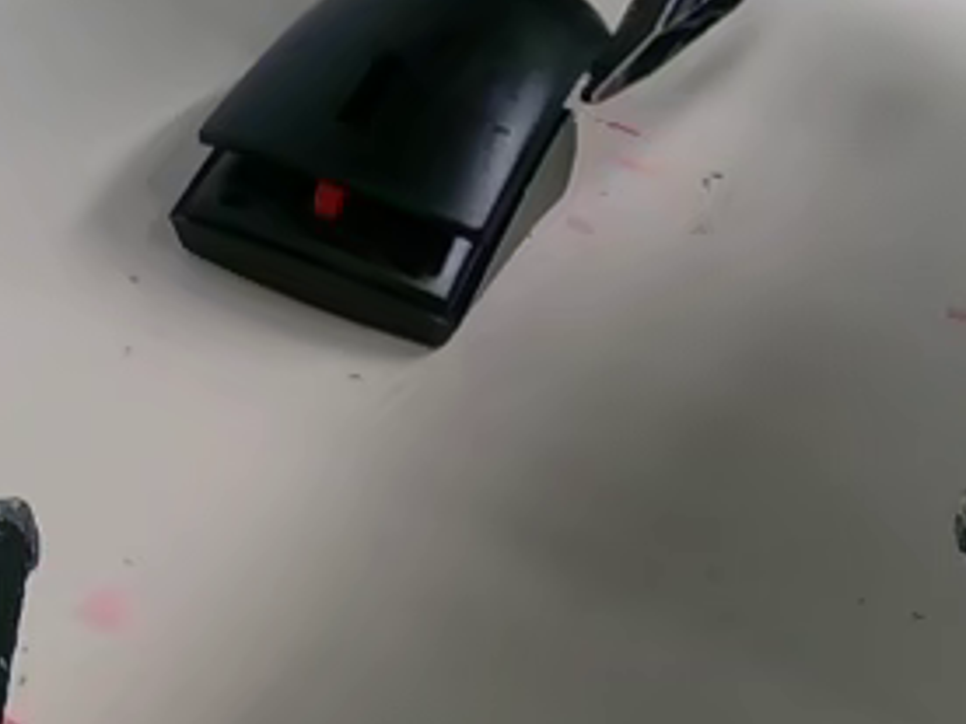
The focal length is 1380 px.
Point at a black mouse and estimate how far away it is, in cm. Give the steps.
Position in the image: (383, 141)
Edges: (255, 70), (538, 181)
Apparent span = √((538 - 255)² + (181 - 70)²) = 304 px
Actual span ≈ 6.0 cm
Distance = focal length × actual span / apparent span = 1380 × 6.0 / 304 = 27.2 cm
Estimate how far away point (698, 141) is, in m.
0.340
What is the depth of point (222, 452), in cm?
21.9
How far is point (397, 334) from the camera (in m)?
0.251
